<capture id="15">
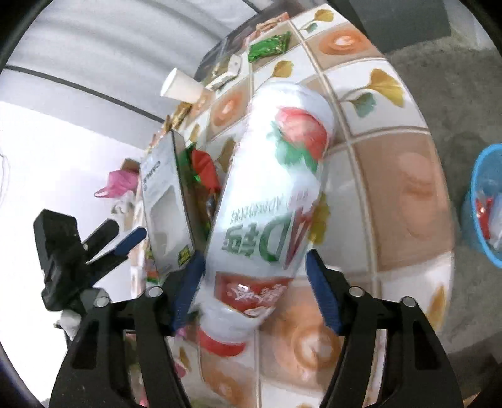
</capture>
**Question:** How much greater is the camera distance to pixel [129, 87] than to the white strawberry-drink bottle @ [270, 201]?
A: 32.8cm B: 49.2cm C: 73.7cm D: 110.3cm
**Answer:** C

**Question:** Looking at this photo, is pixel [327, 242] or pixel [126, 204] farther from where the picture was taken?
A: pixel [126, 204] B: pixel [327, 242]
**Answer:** A

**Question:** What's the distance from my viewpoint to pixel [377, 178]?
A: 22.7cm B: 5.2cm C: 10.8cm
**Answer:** C

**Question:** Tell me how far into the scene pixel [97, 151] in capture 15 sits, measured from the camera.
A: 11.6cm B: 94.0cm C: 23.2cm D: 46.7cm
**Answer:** B

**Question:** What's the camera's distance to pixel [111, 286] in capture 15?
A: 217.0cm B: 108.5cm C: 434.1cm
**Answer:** B

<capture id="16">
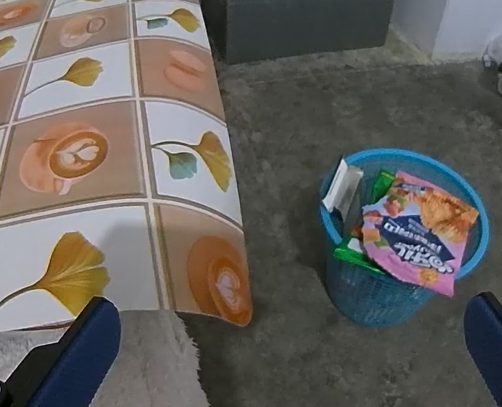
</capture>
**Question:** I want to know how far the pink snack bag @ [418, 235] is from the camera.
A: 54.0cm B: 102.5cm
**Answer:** A

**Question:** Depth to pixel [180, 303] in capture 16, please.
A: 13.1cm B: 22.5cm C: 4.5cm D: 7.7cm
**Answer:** B

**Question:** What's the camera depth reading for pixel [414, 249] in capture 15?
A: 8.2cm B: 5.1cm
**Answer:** A

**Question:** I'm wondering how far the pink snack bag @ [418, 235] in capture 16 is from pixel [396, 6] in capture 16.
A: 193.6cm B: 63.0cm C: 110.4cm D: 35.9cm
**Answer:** C

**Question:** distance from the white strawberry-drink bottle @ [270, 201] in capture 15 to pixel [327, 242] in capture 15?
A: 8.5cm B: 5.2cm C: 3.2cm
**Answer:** B

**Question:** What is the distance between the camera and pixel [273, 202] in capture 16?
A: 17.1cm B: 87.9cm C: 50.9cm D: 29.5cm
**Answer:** B

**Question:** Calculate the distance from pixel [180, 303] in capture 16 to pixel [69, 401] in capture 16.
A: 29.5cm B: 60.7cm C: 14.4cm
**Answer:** C

